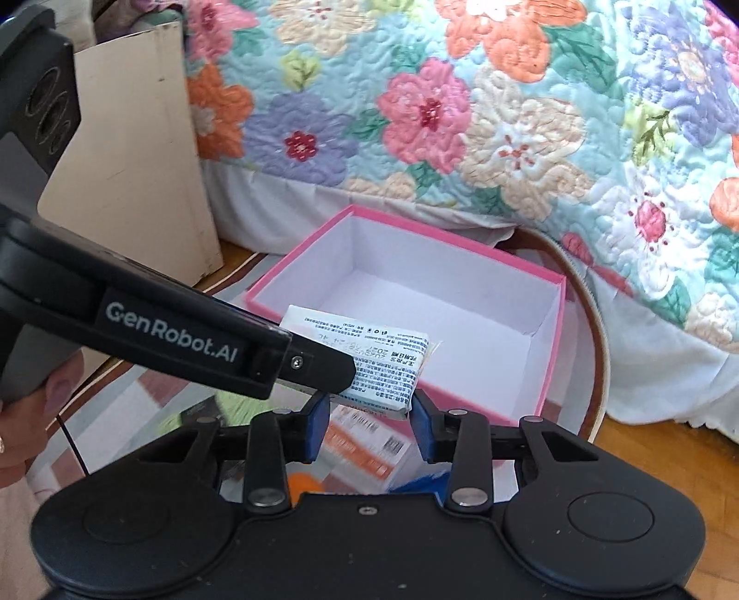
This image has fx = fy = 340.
Which is farther from the spot the photo was taken from, the point at (613, 383) or the point at (401, 204)? -> the point at (401, 204)
In this picture, how far from the camera is the point at (499, 319), in cm? -> 43.2 cm
ok so the point at (105, 373) and the point at (325, 382), which one is further away from the camera in this shot -> the point at (105, 373)
